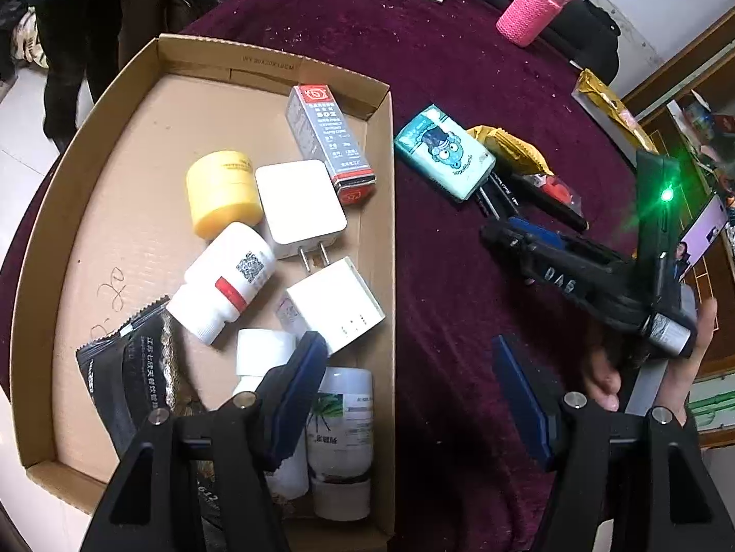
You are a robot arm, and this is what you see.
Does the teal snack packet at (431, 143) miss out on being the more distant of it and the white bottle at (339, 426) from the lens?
no
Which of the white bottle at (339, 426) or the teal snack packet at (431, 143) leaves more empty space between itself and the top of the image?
the white bottle
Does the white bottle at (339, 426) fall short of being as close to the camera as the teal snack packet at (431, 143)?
no
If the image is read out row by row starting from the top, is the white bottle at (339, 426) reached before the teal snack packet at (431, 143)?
no
